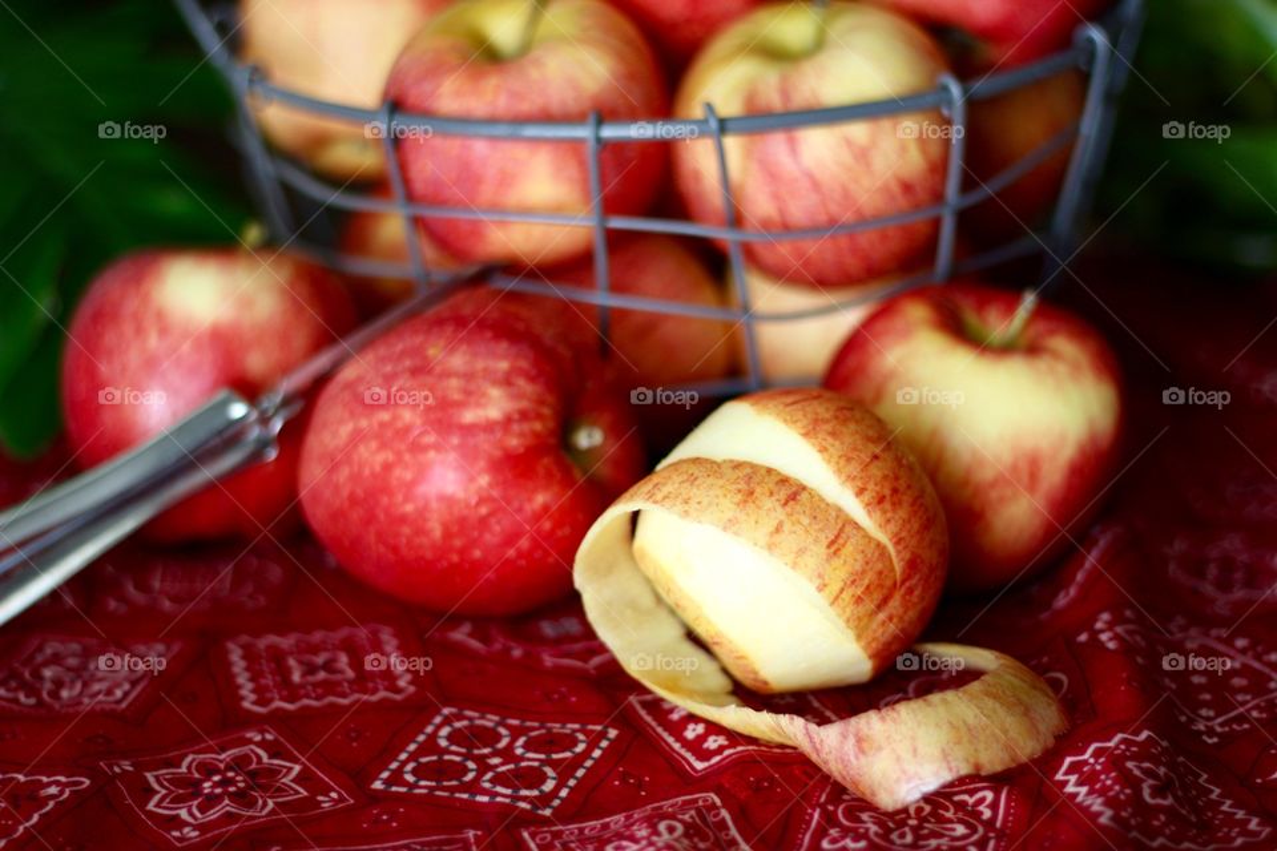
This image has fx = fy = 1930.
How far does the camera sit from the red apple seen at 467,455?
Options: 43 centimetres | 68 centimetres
43 centimetres
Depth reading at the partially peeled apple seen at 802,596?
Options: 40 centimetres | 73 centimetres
40 centimetres
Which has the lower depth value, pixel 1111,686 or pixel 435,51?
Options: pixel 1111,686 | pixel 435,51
pixel 1111,686
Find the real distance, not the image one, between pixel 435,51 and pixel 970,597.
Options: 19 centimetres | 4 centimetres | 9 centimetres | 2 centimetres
19 centimetres
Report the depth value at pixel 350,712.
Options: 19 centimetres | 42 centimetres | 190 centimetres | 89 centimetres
42 centimetres
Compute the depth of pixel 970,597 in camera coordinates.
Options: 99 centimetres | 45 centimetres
45 centimetres
